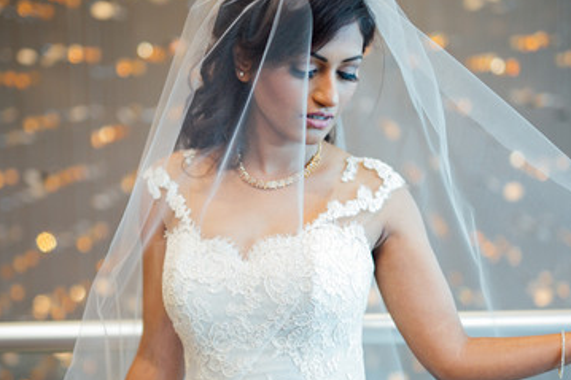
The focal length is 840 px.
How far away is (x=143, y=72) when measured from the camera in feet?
9.06

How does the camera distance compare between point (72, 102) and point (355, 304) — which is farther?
point (72, 102)

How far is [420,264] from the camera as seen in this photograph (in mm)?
1344

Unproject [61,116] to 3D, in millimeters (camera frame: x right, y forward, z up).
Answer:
(-742, 2771, 241)

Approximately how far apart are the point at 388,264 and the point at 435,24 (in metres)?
1.59

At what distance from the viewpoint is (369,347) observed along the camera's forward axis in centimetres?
158

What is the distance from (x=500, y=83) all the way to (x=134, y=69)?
3.94 feet

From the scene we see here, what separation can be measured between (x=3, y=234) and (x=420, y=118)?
5.88 feet

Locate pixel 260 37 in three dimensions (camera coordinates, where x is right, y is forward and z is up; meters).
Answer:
(-0.04, 1.32, 0.24)

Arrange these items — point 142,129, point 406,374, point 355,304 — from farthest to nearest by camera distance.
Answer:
point 142,129 > point 406,374 > point 355,304

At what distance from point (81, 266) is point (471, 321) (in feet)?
5.26

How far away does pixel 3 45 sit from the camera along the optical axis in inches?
109

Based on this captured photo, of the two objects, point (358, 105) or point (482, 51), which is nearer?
point (358, 105)

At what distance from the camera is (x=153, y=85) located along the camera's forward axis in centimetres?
276

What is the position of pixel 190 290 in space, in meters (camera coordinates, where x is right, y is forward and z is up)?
(-0.15, 1.29, -0.16)

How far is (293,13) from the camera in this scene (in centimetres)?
126

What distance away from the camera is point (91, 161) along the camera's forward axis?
2.75 m

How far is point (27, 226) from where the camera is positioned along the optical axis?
2773mm

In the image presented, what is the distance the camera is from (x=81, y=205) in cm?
275

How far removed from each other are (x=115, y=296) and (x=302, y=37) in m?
0.53

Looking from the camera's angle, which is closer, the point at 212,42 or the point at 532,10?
the point at 212,42

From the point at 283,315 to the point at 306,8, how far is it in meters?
0.46

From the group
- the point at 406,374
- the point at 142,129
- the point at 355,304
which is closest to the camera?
the point at 355,304
